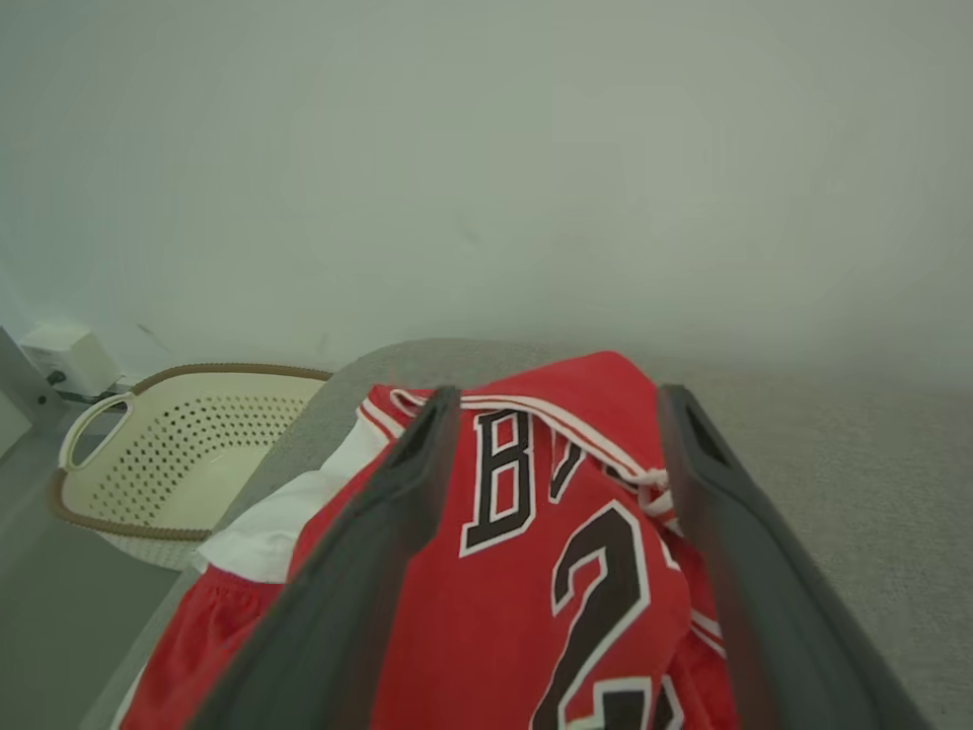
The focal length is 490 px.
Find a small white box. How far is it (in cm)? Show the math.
Position in the image: (71, 354)
Edges: (46, 379), (96, 336)
Span in the image = sqrt((96 - 46)**2 + (379 - 336)**2) = 66 px
Physical span ~ 8.8 cm
Depth = focal length * physical span / span in the image = 490 * 8.8 / 66 = 65.3 cm
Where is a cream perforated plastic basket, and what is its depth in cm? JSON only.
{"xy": [178, 457], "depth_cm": 62.7}
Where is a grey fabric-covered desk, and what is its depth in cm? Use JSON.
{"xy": [968, 528], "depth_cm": 23.2}
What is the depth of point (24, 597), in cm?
52.0
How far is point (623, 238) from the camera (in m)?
0.426
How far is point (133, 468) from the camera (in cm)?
56.3
